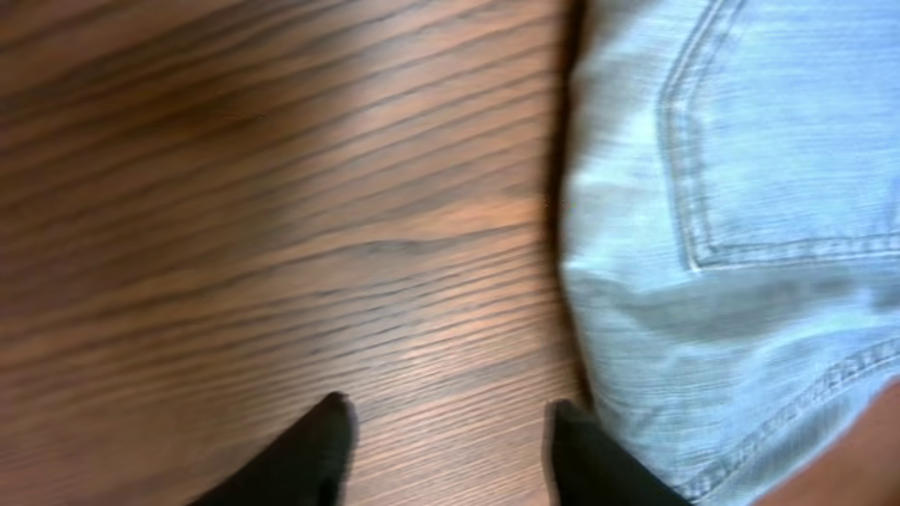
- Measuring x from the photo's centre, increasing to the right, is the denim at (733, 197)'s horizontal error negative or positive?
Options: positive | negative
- positive
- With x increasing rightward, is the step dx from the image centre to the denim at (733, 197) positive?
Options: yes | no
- yes
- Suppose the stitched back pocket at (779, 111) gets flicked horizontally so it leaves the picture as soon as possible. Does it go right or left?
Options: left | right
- right
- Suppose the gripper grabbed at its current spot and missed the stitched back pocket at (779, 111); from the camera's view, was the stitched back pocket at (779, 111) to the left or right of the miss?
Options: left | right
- right
